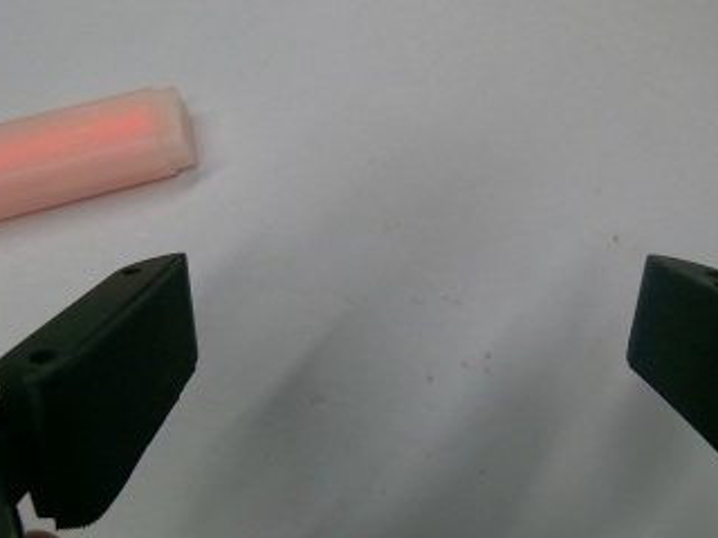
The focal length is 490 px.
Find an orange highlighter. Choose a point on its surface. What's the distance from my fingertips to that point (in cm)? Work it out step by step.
Where the fingertips would meet: at (420, 277), depth ~ 11.2 cm
Orange highlighter: at (48, 158), depth ~ 13.3 cm
Ahead = object depth - fingertip depth = 13.3 - 11.2 = 2.1 cm
Right of the fingertips ~ -10.1 cm
Down from the fingertips ~ -3.3 cm
Total distance = sqrt(ahead**2 + right**2 + down**2) = sqrt(2.1**2 + (-10.1)**2 + (-3.3)**2) = 10.8 cm
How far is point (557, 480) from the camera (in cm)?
11.1
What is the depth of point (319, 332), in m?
0.126
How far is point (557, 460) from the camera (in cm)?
11.3
